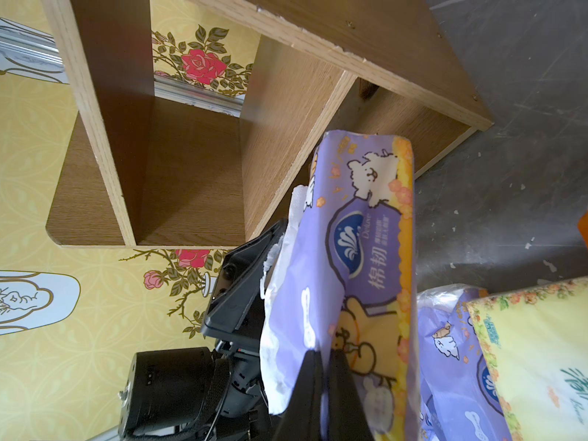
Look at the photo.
What's the camera's distance to the lavender tissue box at (360, 267)? Report lengths in inches. Number only. 3.9
I'm wondering how far pixel (533, 149) is from the lavender tissue box at (360, 267). Report lengths in inches. Number only. 8.7
Roughly how far is pixel (576, 62) from pixel (297, 292) in the actual scene? Report lengths in inches. Number only. 10.9
What's the distance from my viewpoint to pixel (576, 62)? Report lengths in inches. Number only. 6.9
Looking at this photo, is pixel (297, 292) or pixel (533, 149) farther from where the picture was taken? pixel (533, 149)
